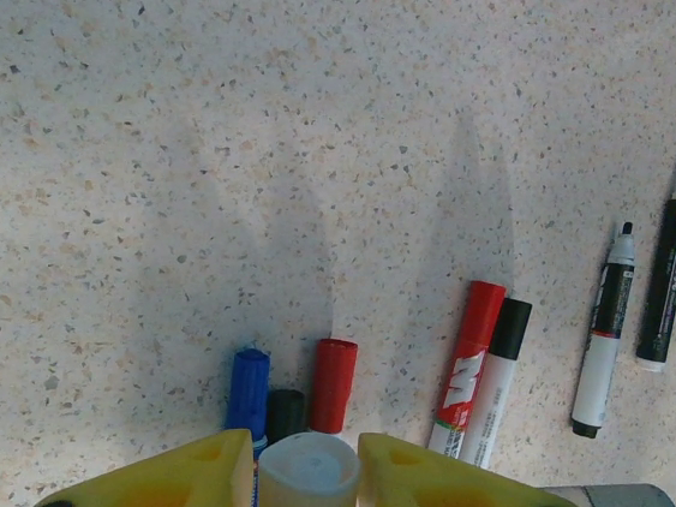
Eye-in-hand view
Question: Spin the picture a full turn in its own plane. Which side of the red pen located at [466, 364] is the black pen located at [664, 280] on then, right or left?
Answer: Right

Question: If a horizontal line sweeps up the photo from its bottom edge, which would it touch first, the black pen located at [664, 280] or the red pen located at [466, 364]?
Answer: The red pen

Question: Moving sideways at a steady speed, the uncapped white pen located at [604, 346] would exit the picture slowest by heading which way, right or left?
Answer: Left

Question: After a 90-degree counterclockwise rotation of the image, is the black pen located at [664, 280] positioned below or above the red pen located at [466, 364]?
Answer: Above

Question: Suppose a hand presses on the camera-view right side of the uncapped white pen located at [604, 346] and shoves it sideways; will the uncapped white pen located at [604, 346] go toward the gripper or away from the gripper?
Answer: Toward the gripper

